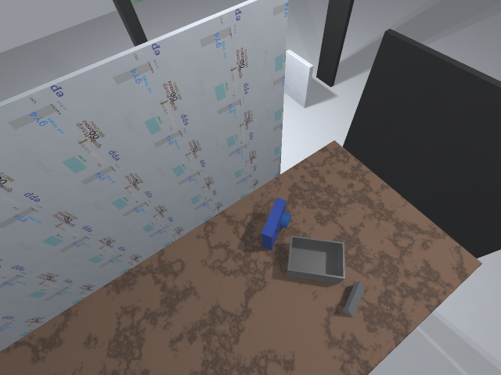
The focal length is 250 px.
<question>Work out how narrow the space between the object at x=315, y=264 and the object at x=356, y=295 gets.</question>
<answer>3.7 cm</answer>
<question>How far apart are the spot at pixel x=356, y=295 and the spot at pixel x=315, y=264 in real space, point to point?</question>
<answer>13.5 cm</answer>
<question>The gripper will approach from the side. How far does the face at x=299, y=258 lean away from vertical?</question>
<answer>90°</answer>
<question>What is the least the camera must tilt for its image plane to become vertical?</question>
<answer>59°</answer>
